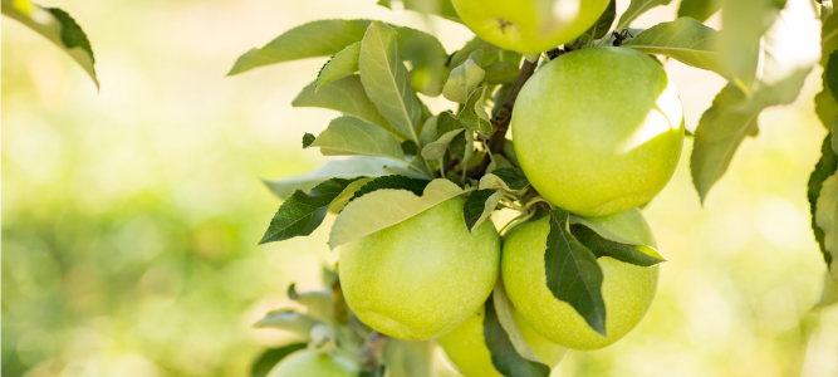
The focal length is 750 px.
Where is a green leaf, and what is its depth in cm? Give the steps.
Location: (341, 40)
Opposite edges: (235, 63), (441, 45)
Apparent size = sqrt((441 - 235)**2 + (63 - 45)**2) = 207 px
Actual size ~ 10.5 cm
Distance from the camera = focal length * actual size / apparent size = 750 * 10.5 / 207 = 38.0 cm
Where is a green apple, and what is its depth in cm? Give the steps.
Location: (598, 130)
Opposite edges: (522, 167), (676, 92)
Apparent size = sqrt((676 - 522)**2 + (167 - 92)**2) = 171 px
Actual size ~ 7.1 cm
Distance from the camera = focal length * actual size / apparent size = 750 * 7.1 / 171 = 31.1 cm
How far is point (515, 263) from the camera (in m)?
0.355
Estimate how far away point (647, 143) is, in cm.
30.3
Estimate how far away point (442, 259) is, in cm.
34.4
